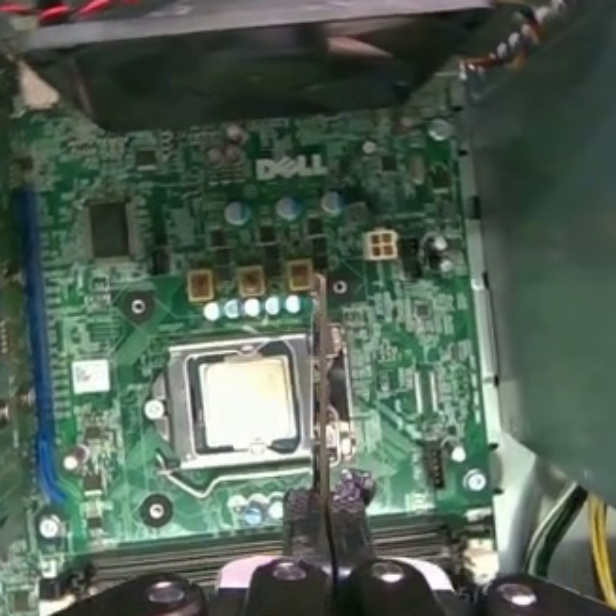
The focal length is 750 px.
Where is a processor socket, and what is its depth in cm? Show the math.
Location: (238, 392)
Opposite edges: (230, 339), (240, 465)
Size in the image = √((240 − 230)² + (465 − 339)²) = 126 px
True size ≈ 4.5 cm
Distance from the camera = focal length × true size / size in the image = 750 × 4.5 / 126 = 26.8 cm
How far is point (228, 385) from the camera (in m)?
0.270
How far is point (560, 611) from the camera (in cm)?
10.1
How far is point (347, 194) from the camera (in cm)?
28.1
